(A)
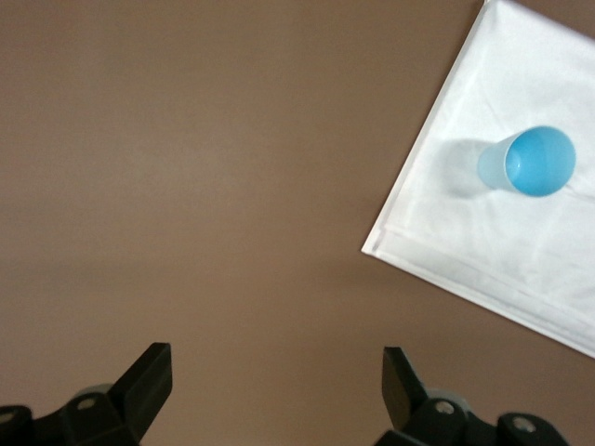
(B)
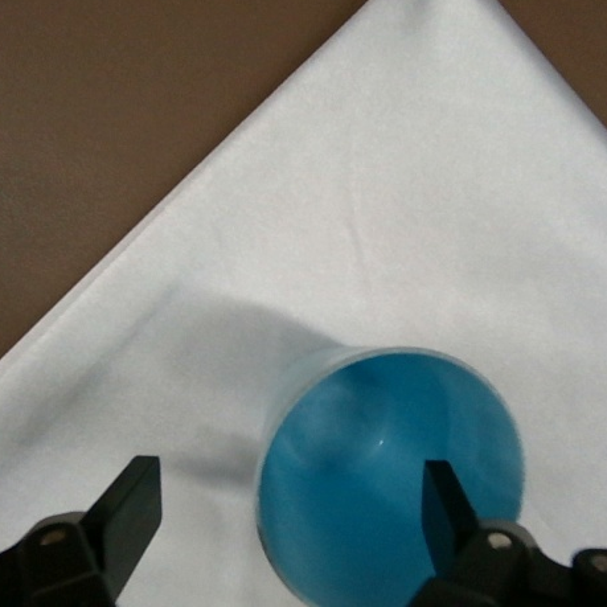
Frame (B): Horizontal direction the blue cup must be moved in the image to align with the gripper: left.
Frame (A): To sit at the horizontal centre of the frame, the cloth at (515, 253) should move left.
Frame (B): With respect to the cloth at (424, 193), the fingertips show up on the left side of the frame.
